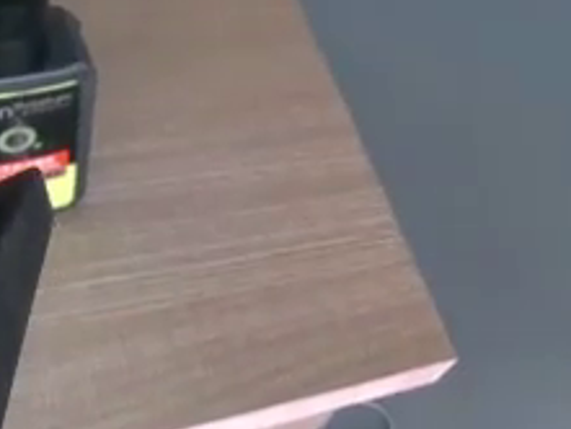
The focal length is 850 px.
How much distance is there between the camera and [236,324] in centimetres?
38.9

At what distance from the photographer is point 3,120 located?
31.9 cm

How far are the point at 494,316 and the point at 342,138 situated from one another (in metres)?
0.939

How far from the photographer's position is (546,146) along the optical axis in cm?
156.7

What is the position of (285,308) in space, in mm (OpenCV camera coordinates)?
(0, 45, 399)

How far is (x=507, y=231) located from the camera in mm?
1430

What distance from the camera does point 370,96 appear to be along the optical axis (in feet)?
4.999

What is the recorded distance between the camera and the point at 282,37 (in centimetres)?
49.5

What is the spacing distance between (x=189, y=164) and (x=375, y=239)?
10.3 cm

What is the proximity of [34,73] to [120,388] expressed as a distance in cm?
13.6

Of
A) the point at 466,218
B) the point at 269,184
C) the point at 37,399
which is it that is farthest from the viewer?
the point at 466,218

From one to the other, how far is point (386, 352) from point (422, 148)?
1115 mm

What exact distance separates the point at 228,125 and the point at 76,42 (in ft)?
0.445

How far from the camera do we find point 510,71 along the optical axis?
165.3 centimetres

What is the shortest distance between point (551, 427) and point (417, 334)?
935 millimetres

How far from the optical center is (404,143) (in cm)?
148.1

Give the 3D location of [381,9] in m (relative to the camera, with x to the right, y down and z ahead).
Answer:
(0.187, -0.402, 1.655)

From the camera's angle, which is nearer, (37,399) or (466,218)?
(37,399)

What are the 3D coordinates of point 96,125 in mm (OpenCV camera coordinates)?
(-95, -45, 428)

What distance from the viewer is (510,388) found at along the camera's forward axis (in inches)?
49.72

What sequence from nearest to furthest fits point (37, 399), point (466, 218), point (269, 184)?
point (37, 399) → point (269, 184) → point (466, 218)

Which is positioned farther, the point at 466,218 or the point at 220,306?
the point at 466,218
